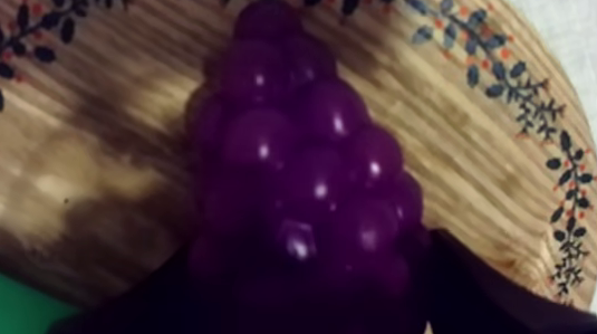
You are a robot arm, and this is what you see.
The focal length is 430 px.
is the camera less than 0.17 m away from the round wooden board at <69, 169>
Write 1 for yes and 0 for no.
Answer: 1
what depth is the surface at <26, 183> at
[metres] Leave out the unit.
Answer: 0.130
Guess how far the surface at <317, 31> is from the lens. [metres] Leave out the unit.
Answer: 0.132
